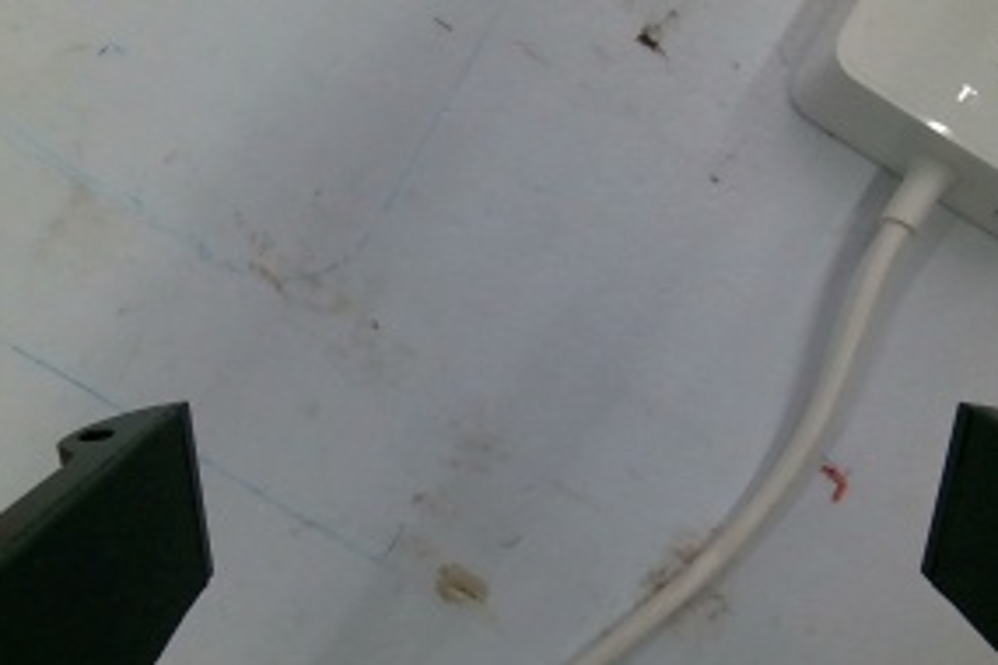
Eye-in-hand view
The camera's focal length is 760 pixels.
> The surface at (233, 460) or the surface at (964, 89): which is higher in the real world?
surface at (964, 89)
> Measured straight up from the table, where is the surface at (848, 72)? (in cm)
2.9
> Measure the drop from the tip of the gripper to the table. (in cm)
10.6
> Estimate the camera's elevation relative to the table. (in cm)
21.8
